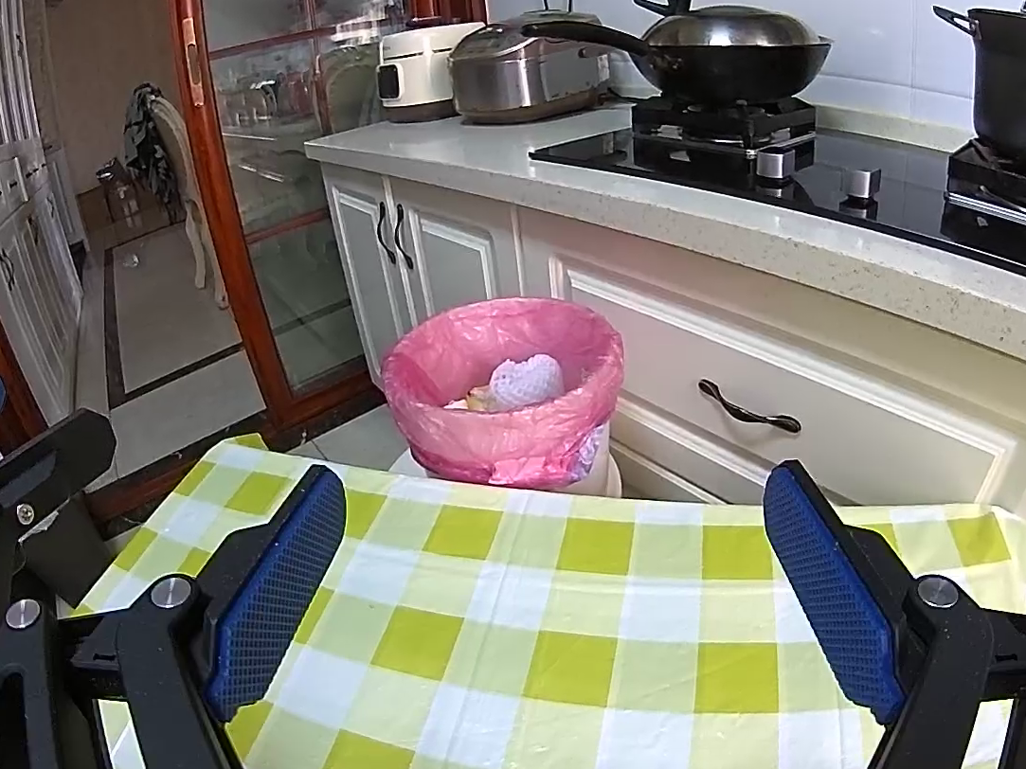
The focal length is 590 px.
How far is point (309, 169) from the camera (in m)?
1.463
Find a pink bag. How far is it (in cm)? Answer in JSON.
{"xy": [528, 447], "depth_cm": 51.4}
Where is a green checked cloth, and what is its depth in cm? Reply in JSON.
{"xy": [528, 708], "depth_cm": 32.0}
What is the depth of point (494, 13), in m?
1.485
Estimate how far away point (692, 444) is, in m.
0.696
